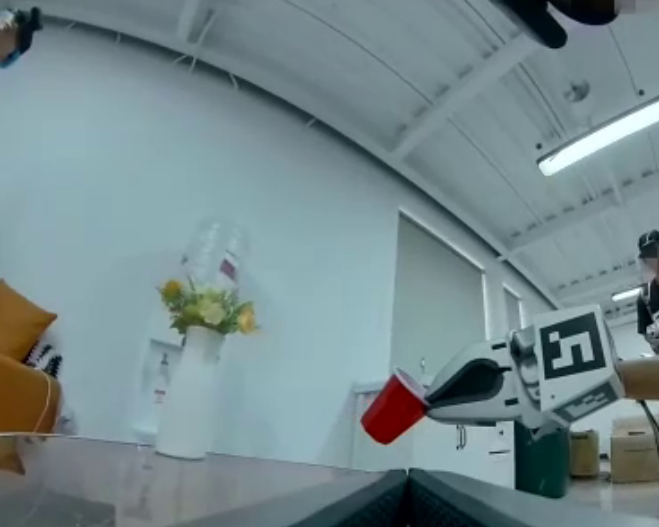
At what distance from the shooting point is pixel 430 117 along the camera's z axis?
2002 mm

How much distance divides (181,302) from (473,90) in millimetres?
2188

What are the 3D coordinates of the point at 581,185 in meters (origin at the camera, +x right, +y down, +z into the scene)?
(2.496, -1.001, 2.117)

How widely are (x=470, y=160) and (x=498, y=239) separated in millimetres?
1111

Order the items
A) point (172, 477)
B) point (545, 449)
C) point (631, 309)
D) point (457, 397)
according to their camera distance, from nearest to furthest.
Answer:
point (457, 397)
point (172, 477)
point (545, 449)
point (631, 309)

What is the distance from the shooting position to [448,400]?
0.753ft

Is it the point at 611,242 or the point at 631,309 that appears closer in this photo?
the point at 611,242

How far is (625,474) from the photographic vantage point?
0.984 metres

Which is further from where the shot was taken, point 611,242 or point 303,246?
point 611,242

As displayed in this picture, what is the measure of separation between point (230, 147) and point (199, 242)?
3.021 feet

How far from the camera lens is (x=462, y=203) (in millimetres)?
2805

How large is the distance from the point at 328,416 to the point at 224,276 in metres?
0.855

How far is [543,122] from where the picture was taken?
1841 millimetres

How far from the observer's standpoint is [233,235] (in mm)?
1257

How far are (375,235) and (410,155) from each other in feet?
3.328

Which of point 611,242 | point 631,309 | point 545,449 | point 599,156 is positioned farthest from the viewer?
point 631,309

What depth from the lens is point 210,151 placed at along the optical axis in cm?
173.4

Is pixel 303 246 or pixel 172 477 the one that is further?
pixel 303 246

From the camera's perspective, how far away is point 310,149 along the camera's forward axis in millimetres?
2177

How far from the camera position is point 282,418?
119.3cm

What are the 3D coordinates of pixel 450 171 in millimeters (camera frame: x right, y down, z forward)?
(1134, -962, 2541)

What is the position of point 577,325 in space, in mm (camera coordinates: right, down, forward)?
(196, 40, 156)

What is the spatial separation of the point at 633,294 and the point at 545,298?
1.460 meters
